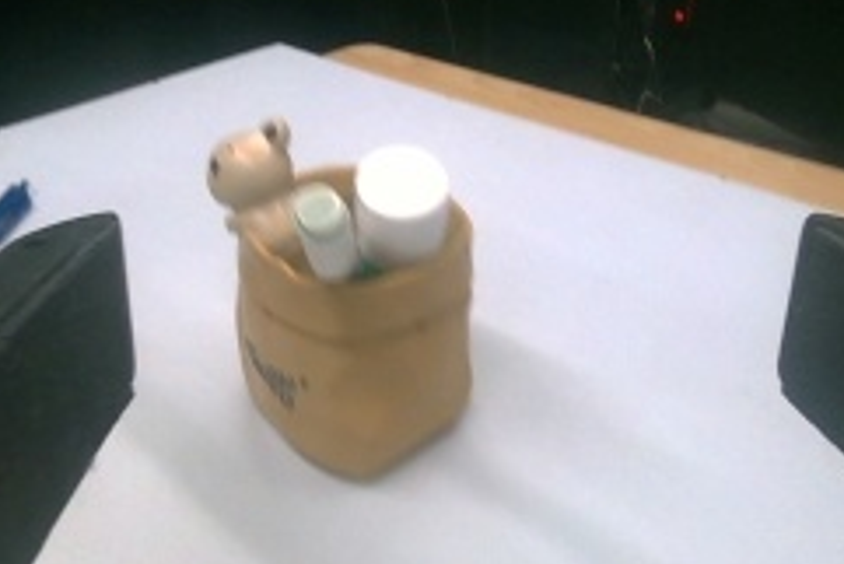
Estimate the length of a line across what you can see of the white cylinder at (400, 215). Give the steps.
Physical size ≈ 3.3 cm
Edge pixels: (400, 145), (400, 264)
Apparent size = 264 − 145 = 119 px
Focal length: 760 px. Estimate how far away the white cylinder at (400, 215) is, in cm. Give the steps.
Distance = focal length × physical size / apparent size = 760 × 3.3 / 119 = 21.1 cm
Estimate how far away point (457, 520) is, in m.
0.231
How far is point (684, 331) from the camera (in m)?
0.308
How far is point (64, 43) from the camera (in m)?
1.177
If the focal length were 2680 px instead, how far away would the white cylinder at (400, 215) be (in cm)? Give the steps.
Distance = focal length × physical size / apparent size = 2680 × 3.3 / 119 = 74.3 cm
